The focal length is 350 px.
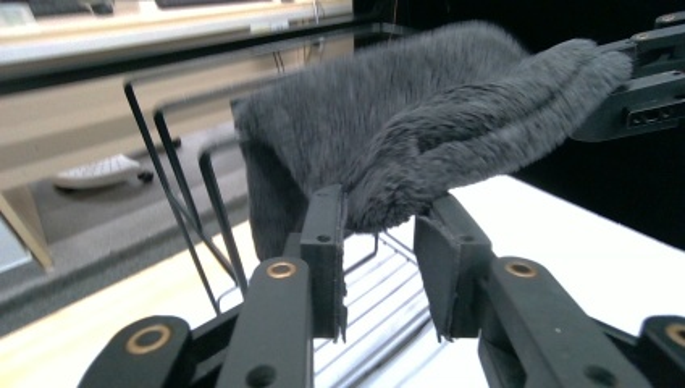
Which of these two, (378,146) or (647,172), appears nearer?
(378,146)

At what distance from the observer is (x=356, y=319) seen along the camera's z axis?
0.369 metres

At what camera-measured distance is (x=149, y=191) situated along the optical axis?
1.614m

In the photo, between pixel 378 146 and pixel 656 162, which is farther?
pixel 656 162

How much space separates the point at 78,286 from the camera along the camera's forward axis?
3.856 feet

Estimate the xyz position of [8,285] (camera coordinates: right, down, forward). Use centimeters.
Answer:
(-113.1, 30.8, 118.0)

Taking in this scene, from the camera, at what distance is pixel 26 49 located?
93.3 centimetres

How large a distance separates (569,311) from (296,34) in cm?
121.1

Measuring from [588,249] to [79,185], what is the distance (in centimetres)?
182.5

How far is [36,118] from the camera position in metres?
1.058

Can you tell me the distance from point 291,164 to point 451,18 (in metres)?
1.462

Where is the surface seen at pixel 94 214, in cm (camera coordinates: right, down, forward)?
(-105.7, 8.4, 148.1)

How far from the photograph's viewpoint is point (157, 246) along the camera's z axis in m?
1.330

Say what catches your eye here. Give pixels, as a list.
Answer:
- towel (386, 113)

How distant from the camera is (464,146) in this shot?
109 millimetres

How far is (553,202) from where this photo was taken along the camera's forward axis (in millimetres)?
529

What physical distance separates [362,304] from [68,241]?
4.781 feet

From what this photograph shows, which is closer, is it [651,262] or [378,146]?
[378,146]
